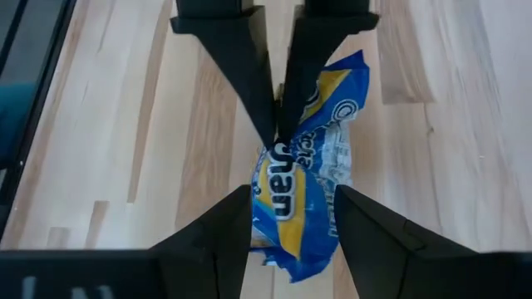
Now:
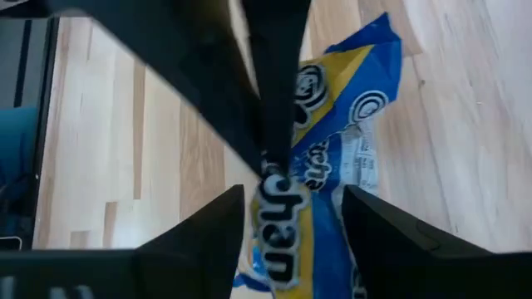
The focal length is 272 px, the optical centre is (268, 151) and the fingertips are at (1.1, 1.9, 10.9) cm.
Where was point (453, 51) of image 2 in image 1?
[461, 105]
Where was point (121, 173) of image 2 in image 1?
[118, 172]
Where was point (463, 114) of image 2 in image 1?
[466, 164]
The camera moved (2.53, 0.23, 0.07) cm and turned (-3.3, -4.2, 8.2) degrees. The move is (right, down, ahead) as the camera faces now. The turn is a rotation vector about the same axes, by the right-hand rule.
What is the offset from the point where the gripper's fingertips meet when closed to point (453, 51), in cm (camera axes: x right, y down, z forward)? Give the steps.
In image 1: (461, 105)
Lens distortion: small
Corrected for the turn = (461, 105) rotated by (3.3, 4.2, -8.2) degrees = (485, 55)
Shift in x = 485 - 453 = 32 px
Pixels from centre = 485 - 268 = 217 px
Depth = (focal length · move right - pixels from centre · move ahead) / shift = (272 · 2.53 - 217 · 0.07) / 32 = (688.16 - 15.19) / 32 = 672.97 / 32 = 21.0 cm
Right of the camera ≈ 14.5 cm
Down from the camera ≈ -7.8 cm
Offset = (right, down, depth) - fingertips = (14.5, -7.8, 21.0) - (1.1, 1.9, 10.9) = (13.4, -9.7, 10.1) cm
Between the fingers? no
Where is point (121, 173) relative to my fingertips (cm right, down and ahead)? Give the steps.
In image 1: (118, 172)
Lens distortion: small
Corrected for the turn = (118, 172) rotated by (3.3, 4.2, -8.2) degrees = (147, 175)
Shift in x = 147 - 121 = 26 px
Pixels from centre = 147 - 268 = -121 px
Depth = (focal length · move right - pixels from centre · move ahead) / shift = (272 · 2.53 - (-121) · 0.07) / 26 = (688.16 - (-8.47)) / 26 = 696.63 / 26 = 26.8 cm
Right of the camera = (x - centre x) · depth / focal length = (121 - 268) · 26.8 / 272 = -14.5 cm
Down from the camera = (y - centre y) · depth / focal length = (173 - 151) · 26.8 / 272 = 2.2 cm
Offset = (right, down, depth) - fingertips = (-14.5, 2.2, 26.8) - (1.1, 1.9, 10.9) = (-15.6, 0.3, 15.9) cm
Between the fingers? no
